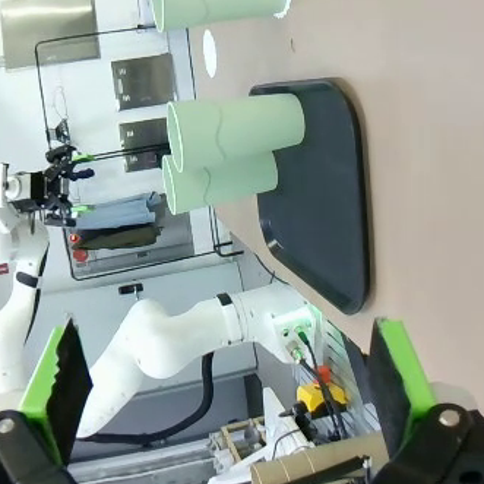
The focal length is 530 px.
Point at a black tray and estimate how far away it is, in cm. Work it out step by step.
Location: (312, 217)
Opposite edges: (305, 80), (319, 292)
Apparent size = √((319 − 305)² + (292 − 80)²) = 212 px
Real size ≈ 26.6 cm
Depth = focal length × real size / apparent size = 530 × 26.6 / 212 = 66.5 cm
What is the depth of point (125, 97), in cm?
428.1
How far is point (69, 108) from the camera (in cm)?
417.0
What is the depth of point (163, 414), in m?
5.02
